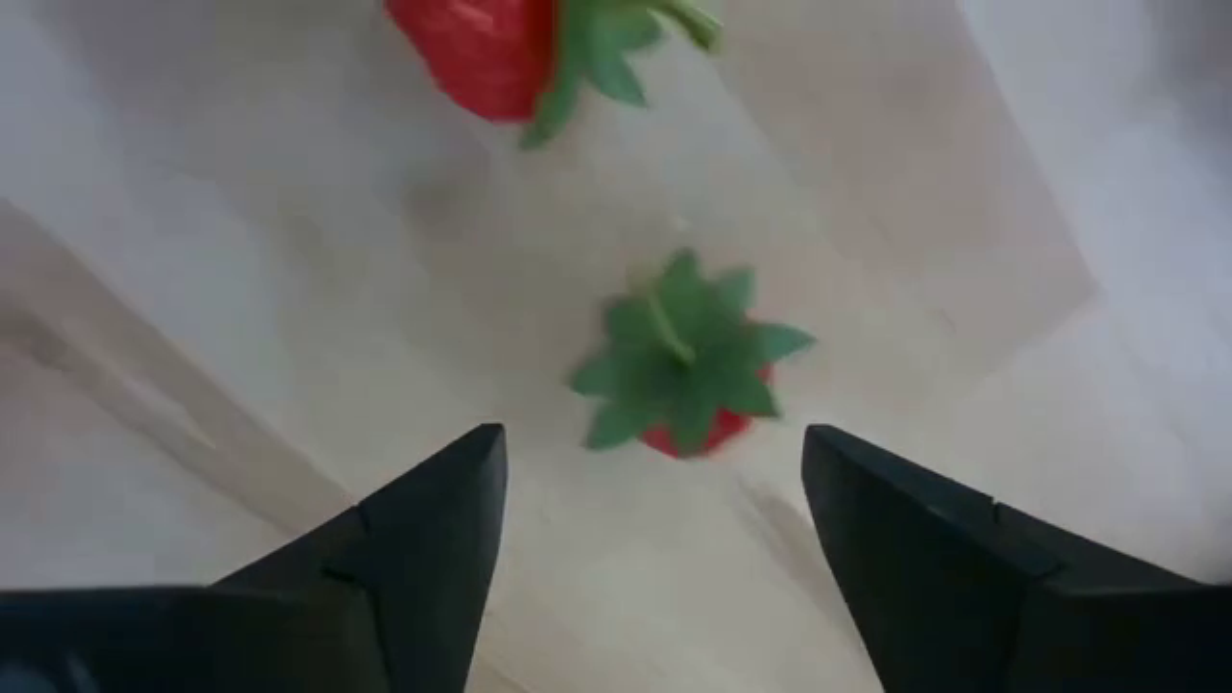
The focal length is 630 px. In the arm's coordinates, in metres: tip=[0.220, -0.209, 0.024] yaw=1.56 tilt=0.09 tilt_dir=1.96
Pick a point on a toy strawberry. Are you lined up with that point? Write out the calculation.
Toy strawberry: at (678, 372)
Spot straight below the gripper: (651, 389)
Offset right in the image: about 0.005 m
Offset up in the image: about 0.005 m
Image right, in the arm's axes = (cos(yaw), sin(yaw)) = (cos(1.56), sin(1.56)) = (0.011, 1.000)
Image up, in the arm's axes = (-sin(yaw), cos(yaw)) = (-1.000, 0.011)
Move = offset right * image right + offset up * image up = 0.005 * (0.011, 1.000) + 0.005 * (-1.000, 0.011) = (-0.005, 0.005) m
Goal = tip + move = (0.220, -0.209) + (-0.005, 0.005) = (0.215, -0.204) m
Length of the move = sqrt((-0.005)^2 + 0.005^2) = 0.007 m
Lined up (within 0.02 m)? 0.007 < 0.02, so yes
